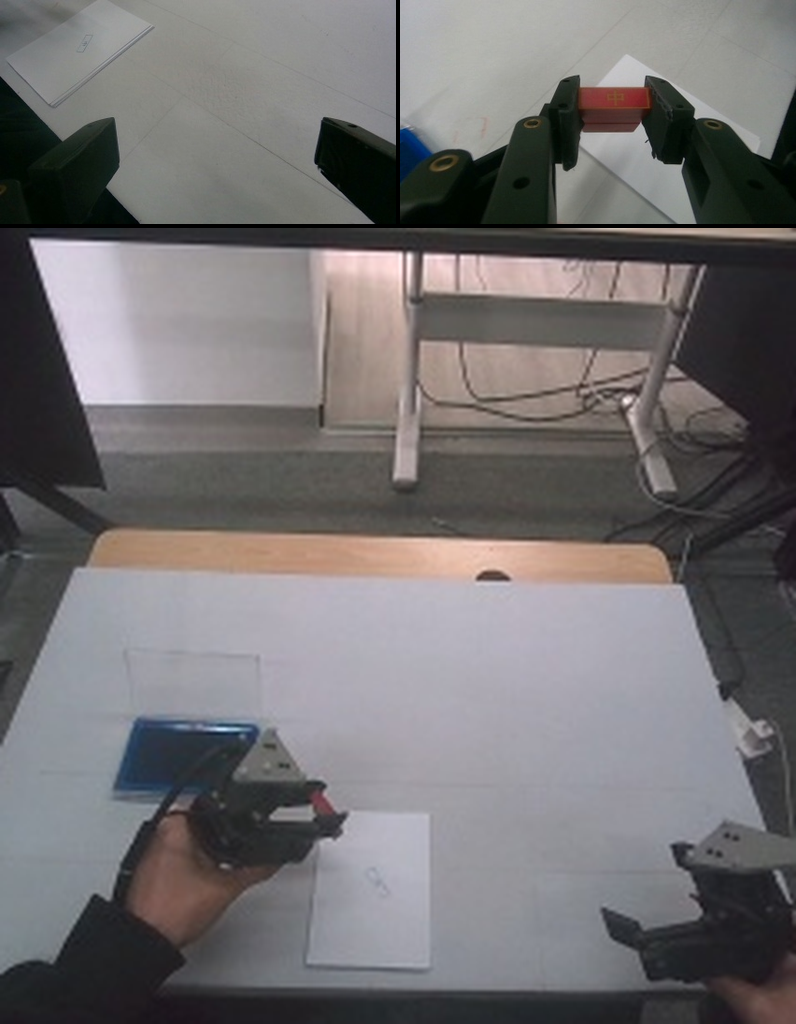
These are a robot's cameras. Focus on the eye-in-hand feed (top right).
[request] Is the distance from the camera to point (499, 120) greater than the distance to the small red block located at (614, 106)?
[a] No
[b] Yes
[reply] [b]
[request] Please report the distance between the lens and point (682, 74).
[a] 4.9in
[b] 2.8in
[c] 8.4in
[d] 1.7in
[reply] [c]
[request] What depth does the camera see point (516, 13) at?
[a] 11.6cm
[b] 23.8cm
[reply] [b]
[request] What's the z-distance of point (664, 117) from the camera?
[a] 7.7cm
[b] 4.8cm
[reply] [a]
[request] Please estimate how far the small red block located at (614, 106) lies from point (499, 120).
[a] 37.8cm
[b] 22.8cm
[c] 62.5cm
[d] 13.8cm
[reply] [d]
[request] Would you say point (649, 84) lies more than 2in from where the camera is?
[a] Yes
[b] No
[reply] [a]
